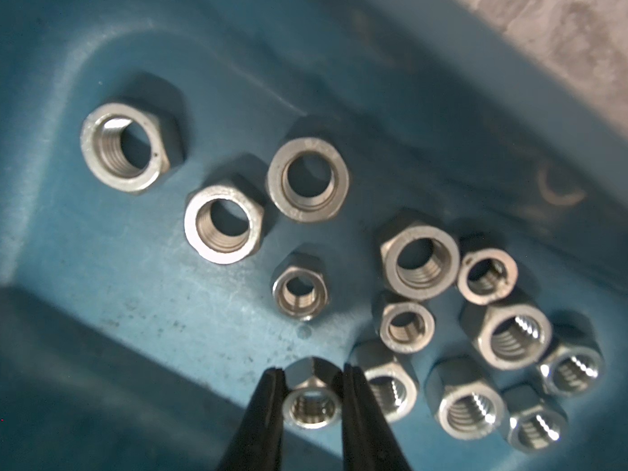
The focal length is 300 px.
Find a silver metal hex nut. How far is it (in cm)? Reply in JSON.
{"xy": [534, 427], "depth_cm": 11.9}
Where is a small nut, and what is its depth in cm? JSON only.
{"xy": [387, 369], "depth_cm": 10.7}
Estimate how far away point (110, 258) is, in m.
0.108
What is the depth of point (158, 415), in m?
0.112
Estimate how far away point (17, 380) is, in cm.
10.1
